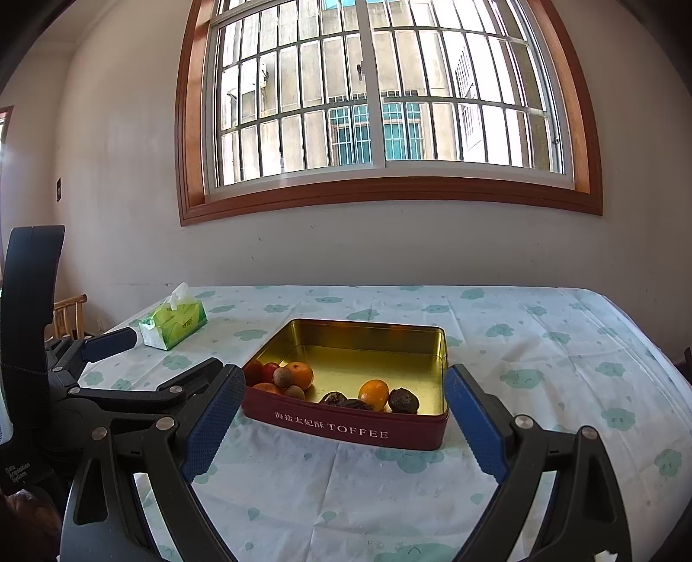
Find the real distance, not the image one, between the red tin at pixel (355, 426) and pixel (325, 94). roughly 110.5 cm
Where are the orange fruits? The orange fruits are in the open tin.
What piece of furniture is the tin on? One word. Table
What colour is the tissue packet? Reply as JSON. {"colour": "green"}
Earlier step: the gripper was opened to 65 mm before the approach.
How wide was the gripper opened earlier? 65 mm
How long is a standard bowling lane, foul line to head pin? It is 60 feet, or about 18.3 metres, long.
